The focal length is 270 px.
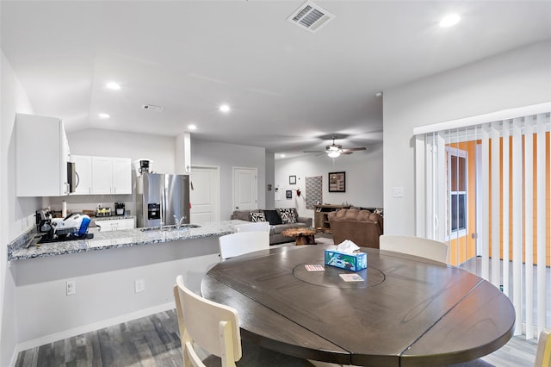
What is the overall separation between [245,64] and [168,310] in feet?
8.62

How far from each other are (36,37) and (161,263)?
213 centimetres

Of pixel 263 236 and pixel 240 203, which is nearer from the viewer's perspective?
pixel 263 236

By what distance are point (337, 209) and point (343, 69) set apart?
602cm

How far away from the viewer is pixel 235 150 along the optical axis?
7.20 metres

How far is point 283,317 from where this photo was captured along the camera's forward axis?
1.01 m

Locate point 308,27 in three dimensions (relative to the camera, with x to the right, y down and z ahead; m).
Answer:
(0.24, -1.14, 1.97)

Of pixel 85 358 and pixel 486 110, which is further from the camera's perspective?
pixel 486 110

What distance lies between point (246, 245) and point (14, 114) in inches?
84.4

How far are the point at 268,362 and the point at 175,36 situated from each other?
2228 mm

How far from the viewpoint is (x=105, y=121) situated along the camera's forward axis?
4598mm

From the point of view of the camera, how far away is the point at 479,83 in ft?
8.27

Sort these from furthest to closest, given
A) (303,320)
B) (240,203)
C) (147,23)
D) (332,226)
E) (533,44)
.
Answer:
(240,203) > (332,226) > (533,44) > (147,23) > (303,320)

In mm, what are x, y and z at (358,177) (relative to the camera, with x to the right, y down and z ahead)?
(2487, -193, 8070)

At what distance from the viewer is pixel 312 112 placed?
425 centimetres

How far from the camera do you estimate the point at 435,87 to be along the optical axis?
2828mm

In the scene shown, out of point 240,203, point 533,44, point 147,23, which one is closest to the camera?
point 147,23

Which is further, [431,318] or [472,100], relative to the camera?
[472,100]

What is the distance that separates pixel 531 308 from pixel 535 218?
841 mm

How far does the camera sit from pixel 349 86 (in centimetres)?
316

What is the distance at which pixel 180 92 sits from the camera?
329 centimetres

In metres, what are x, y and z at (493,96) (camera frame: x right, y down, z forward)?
(1.97, -0.79, 2.43)

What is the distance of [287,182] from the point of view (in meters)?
10.5
